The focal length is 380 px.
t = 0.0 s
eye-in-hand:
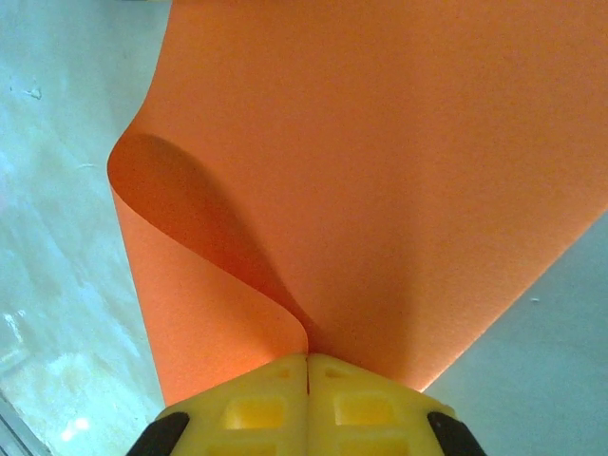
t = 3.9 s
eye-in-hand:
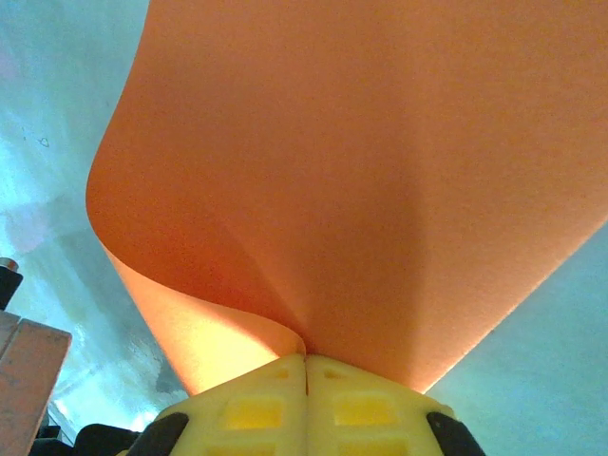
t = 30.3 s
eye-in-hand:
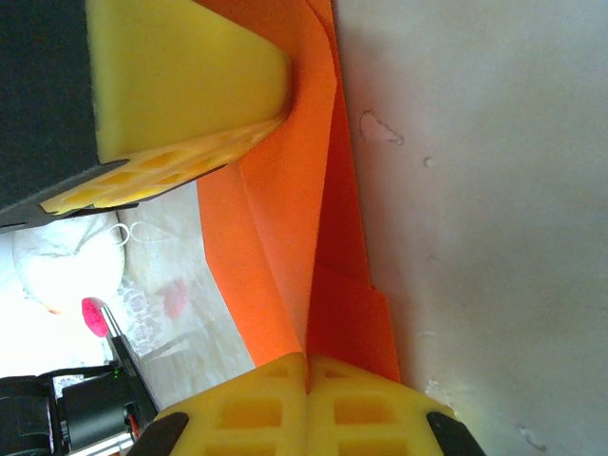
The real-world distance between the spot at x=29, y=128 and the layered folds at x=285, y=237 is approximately 0.055 m.
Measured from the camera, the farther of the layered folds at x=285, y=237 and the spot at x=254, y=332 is the spot at x=254, y=332.
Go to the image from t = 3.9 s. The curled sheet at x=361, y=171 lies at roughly 0.069 m from the camera.
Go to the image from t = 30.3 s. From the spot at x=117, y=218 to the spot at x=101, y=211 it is 0.236 m.
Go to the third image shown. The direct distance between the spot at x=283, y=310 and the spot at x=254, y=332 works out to 0.025 m.
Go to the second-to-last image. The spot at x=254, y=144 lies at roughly 0.081 m from the camera.
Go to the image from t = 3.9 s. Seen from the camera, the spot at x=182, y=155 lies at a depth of 0.093 m.
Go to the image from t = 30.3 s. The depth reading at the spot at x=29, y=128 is 0.066 m.
